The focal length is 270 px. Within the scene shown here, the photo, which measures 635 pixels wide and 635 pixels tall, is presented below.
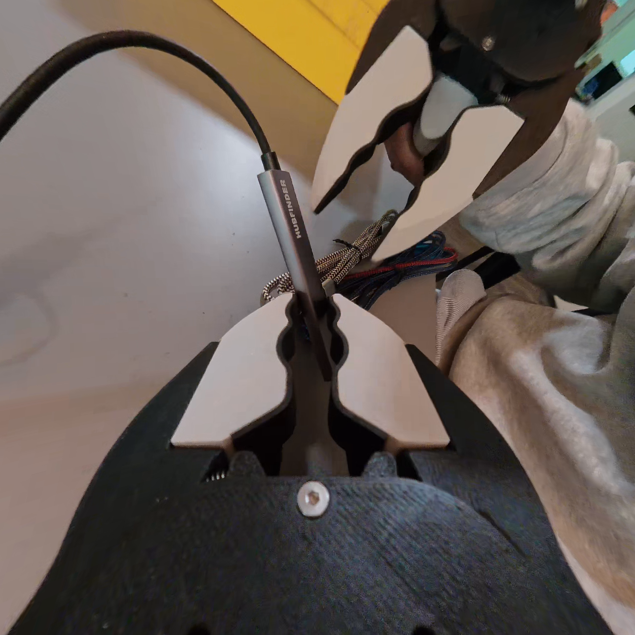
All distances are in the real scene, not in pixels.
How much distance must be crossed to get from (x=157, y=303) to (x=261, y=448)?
10.2 centimetres

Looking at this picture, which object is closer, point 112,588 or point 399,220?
point 112,588

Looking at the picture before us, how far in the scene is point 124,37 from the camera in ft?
0.267

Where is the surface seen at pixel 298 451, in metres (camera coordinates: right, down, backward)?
(-0.010, 0.072, -0.144)

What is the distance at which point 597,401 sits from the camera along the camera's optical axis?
0.214m

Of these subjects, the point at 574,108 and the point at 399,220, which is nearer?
the point at 399,220

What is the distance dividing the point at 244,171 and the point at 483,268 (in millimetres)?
413

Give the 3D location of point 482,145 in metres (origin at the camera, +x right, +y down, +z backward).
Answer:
(0.080, -0.083, -0.129)

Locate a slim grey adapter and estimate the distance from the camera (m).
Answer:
(292, 237), 0.118 m

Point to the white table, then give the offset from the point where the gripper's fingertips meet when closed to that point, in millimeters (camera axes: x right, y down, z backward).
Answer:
(120, 206), offset (-104, -51, 1)

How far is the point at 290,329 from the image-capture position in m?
0.102

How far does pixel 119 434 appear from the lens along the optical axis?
11.0cm

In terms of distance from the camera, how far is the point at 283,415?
71mm

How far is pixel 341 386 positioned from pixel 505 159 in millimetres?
137

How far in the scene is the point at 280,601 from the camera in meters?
0.039

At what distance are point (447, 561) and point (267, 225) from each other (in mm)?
188

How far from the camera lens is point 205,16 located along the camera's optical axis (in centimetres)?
23.7

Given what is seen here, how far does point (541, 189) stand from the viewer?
23.7 centimetres

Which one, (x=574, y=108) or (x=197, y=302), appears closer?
(x=197, y=302)
